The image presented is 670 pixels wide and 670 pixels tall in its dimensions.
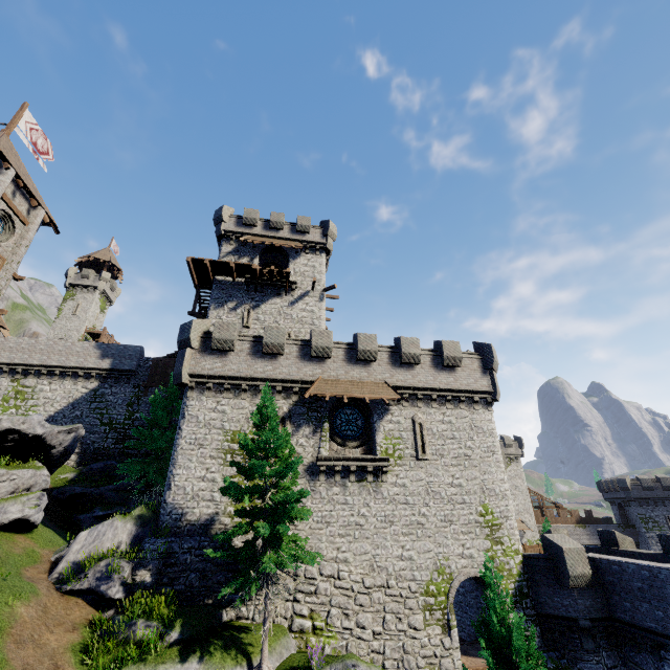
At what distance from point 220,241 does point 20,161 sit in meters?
14.7

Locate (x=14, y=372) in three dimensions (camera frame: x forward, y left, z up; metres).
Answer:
(30.03, 28.76, -3.33)

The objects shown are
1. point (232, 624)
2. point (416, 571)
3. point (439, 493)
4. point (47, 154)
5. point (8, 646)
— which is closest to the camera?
point (8, 646)

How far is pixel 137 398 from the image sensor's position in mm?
31000

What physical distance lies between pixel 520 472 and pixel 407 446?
4579cm

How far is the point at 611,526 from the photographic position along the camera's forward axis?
5259 cm

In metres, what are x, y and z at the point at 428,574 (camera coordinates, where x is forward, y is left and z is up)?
(17.52, -4.90, -12.51)

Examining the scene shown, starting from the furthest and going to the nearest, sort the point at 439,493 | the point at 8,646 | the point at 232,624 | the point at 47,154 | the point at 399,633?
1. the point at 47,154
2. the point at 439,493
3. the point at 399,633
4. the point at 232,624
5. the point at 8,646

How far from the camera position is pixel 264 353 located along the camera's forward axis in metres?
20.6

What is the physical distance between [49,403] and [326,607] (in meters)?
29.1

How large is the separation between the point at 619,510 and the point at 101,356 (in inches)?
3150

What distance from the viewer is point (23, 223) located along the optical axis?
75.8 feet

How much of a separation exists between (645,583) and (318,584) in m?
15.3

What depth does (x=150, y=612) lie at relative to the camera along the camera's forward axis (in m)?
12.8

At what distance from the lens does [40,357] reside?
30516 mm

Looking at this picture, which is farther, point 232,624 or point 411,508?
point 411,508

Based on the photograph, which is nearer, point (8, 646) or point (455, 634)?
point (8, 646)

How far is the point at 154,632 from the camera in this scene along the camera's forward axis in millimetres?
11875

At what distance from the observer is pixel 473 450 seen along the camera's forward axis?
21.0 metres

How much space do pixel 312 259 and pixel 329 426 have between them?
57.5ft

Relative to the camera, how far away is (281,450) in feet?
50.1

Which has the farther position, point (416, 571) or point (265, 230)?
point (265, 230)

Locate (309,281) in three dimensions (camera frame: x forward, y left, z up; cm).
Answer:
(3098, 237, 499)
